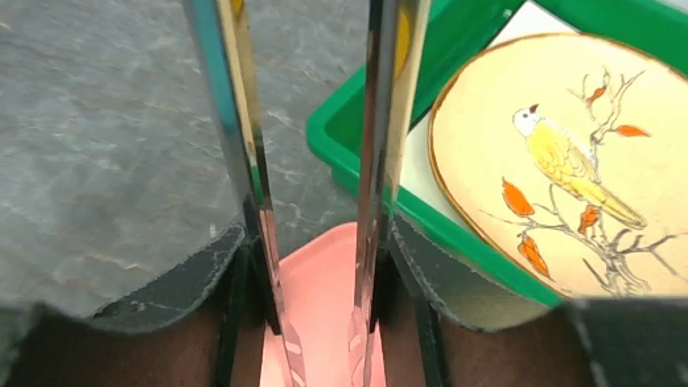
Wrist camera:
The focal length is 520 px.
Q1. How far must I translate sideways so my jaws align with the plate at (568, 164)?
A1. 158 millimetres right

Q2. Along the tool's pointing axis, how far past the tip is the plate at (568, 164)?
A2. 121 millimetres

